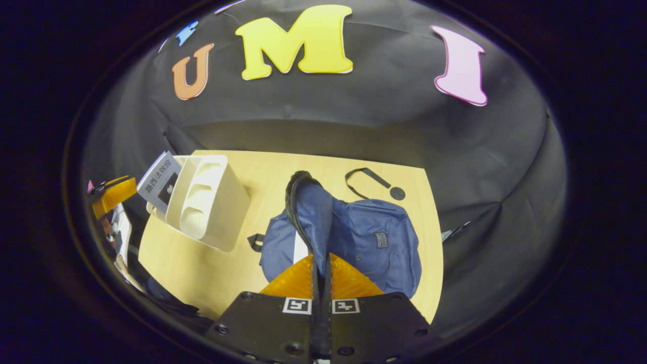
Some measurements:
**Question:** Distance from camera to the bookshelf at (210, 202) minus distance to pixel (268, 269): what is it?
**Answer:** -2.0 inches.

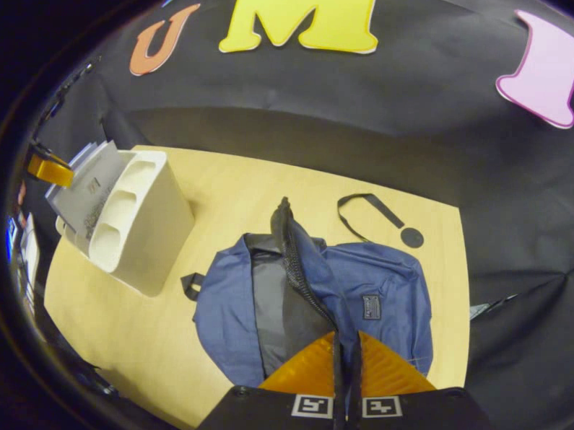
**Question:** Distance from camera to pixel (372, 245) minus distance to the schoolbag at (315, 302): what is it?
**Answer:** 10.3 inches.

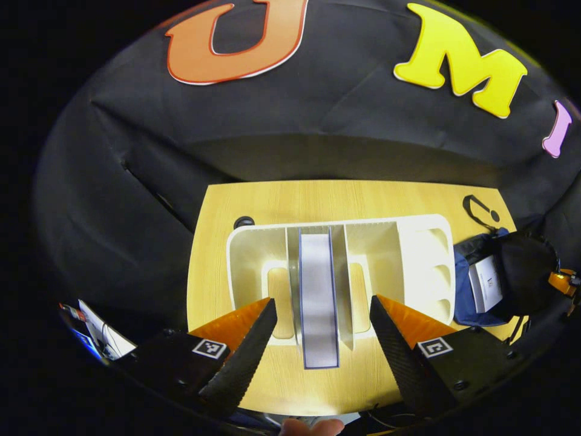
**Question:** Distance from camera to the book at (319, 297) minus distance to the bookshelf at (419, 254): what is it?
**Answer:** -2.3 inches.

